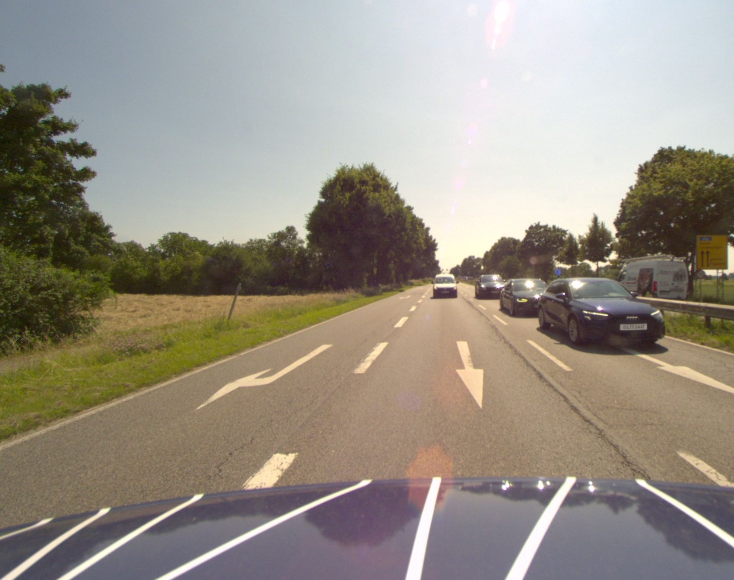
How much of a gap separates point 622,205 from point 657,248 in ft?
18.9

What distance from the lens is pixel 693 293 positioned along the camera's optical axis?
17508 mm

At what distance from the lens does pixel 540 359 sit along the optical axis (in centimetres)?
729

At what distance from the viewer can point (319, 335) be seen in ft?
40.1

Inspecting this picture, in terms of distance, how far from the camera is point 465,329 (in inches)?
480

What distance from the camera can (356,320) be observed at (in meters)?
15.9

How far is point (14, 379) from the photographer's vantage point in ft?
26.3

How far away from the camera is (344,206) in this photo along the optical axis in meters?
37.9

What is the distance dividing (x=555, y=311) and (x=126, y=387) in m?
8.54

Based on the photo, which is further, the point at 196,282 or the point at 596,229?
the point at 196,282

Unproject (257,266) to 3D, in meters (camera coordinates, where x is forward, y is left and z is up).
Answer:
(68.59, 16.75, 3.86)

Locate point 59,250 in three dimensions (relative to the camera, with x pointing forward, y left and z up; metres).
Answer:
(18.22, 11.84, 1.58)

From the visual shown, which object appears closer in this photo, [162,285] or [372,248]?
[372,248]

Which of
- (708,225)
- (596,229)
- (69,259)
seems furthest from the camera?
(596,229)

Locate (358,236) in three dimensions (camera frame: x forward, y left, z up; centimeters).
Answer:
(3907, 41, 516)

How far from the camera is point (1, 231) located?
16588mm

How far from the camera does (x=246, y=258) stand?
6490 cm

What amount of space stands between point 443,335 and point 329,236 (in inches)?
1145

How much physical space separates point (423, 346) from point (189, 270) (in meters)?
62.9

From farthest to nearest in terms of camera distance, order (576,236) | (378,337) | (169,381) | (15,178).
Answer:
(576,236), (15,178), (378,337), (169,381)

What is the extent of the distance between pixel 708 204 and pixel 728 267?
5751 mm

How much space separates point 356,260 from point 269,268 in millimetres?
27255

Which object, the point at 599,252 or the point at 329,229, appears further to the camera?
the point at 599,252
